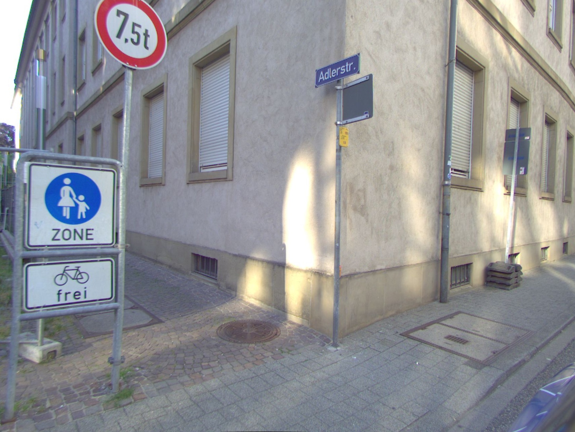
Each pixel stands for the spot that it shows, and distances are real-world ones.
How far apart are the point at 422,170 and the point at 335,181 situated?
1936mm

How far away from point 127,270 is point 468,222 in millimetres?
6917

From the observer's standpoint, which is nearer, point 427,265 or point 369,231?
point 369,231

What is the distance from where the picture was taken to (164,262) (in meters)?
7.78

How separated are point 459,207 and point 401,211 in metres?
1.93

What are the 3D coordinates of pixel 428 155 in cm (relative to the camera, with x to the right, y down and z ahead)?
(210, -87, 547)

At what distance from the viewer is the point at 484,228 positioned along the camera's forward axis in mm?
7141

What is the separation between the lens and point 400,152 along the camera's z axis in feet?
16.2

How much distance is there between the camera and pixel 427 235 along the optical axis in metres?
5.54

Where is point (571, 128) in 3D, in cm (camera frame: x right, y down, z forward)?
(916, -273, 1214)

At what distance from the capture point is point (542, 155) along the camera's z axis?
32.0ft

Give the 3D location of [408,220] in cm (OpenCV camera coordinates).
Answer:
(170, 6, 516)

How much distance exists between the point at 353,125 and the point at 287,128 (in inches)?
37.5

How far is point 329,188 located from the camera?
4.21 m

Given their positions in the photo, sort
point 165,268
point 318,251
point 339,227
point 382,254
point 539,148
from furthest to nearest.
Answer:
1. point 539,148
2. point 165,268
3. point 382,254
4. point 318,251
5. point 339,227

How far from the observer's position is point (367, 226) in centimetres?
448

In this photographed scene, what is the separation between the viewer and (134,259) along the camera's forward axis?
877 centimetres

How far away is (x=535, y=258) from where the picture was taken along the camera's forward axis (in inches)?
378

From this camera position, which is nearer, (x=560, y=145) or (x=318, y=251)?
(x=318, y=251)

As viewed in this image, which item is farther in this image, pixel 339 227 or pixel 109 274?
pixel 109 274

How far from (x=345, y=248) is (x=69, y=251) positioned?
9.26m

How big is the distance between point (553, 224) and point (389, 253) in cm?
875

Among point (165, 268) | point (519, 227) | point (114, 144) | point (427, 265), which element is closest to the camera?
point (427, 265)
